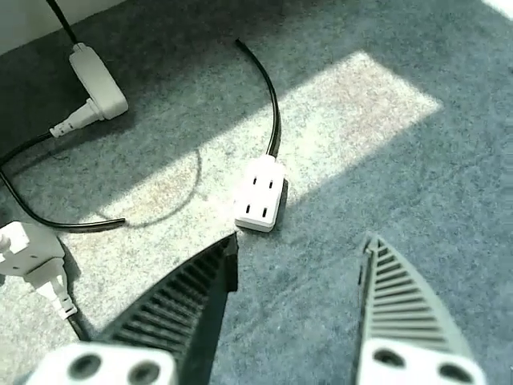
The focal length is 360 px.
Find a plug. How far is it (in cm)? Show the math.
Pixel: (259, 194)
Edges: (251, 228), (267, 155)
Apparent span = √((267 - 251)² + (228 - 155)²) = 75 px
Physical span ≈ 5.8 cm
Depth = focal length × physical span / apparent span = 360 × 5.8 / 75 = 27.8 cm
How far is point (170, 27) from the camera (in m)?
0.328
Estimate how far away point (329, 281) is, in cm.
25.7
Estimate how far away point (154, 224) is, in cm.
26.8
